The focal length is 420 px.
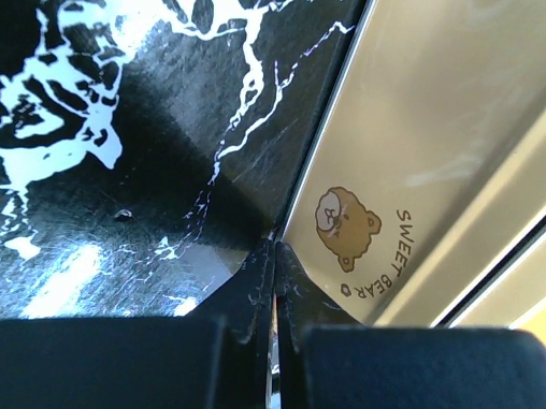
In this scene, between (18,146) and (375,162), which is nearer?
(18,146)

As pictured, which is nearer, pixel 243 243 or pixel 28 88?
pixel 28 88

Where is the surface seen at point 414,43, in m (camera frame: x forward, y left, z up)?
(0.089, -0.031, 0.035)

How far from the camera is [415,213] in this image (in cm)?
10.2

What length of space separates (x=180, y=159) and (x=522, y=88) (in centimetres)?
7.1

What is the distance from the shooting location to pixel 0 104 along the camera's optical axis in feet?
0.200

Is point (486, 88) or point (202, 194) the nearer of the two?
point (486, 88)

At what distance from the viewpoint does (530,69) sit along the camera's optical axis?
0.075 metres

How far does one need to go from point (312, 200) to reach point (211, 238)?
3.3cm

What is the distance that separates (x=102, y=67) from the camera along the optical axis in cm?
6.7

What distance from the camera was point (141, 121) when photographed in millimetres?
79

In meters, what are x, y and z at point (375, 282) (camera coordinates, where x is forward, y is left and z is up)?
(0.119, -0.029, -0.022)

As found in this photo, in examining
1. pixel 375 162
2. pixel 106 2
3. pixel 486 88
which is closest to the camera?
pixel 106 2

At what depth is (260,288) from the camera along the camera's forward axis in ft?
0.342

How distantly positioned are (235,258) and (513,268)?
6.9cm

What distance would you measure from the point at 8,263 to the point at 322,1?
8.3 cm

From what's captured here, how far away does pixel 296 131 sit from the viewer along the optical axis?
114 millimetres

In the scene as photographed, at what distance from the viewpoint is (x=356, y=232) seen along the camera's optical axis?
119 mm

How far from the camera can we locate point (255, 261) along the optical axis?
12.5 cm

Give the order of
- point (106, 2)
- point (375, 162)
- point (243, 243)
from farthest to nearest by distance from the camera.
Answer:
point (243, 243), point (375, 162), point (106, 2)

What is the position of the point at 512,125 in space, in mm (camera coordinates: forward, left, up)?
(81, -47, 16)

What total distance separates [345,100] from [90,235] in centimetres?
7.0

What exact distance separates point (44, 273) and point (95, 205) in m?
0.020
